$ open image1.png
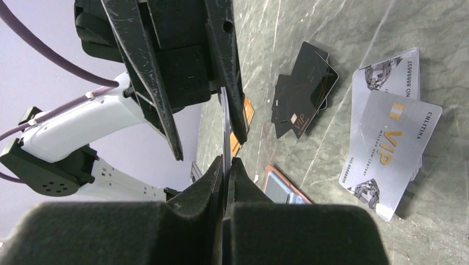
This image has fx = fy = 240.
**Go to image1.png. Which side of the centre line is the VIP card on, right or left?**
right

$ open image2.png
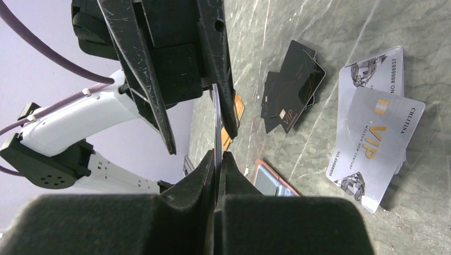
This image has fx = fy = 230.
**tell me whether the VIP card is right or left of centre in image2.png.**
right

